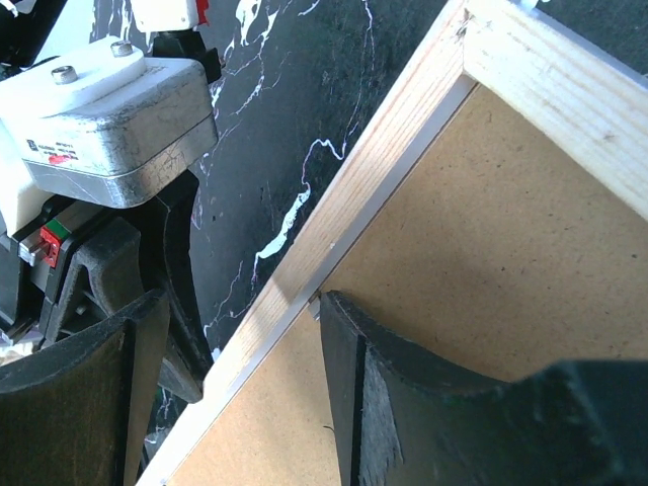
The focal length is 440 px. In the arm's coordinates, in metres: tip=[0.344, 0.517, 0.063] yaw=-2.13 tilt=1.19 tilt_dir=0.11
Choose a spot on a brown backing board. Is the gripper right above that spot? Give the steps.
Brown backing board: at (498, 207)
Going straight down, the gripper lands at: (290, 293)
Offset right in the picture ≈ 0.071 m
Offset up in the picture ≈ 0.029 m
Picture right, in the arm's axes = (cos(yaw), sin(yaw)) = (cos(-2.13), sin(-2.13)) = (-0.531, -0.848)
Picture up, in the arm's axes = (-sin(yaw), cos(yaw)) = (0.848, -0.531)
Move = offset right × picture right + offset up × picture up = 0.071 × (-0.531, -0.848) + 0.029 × (0.848, -0.531) = (-0.013, -0.076) m
Goal = tip + move = (0.344, 0.517) + (-0.013, -0.076) = (0.331, 0.441) m
Length of the move = √((-0.013)² + (-0.076)²) = 0.077 m
Lined up (within 0.02 m)? 0.077 ≥ 0.02, so no
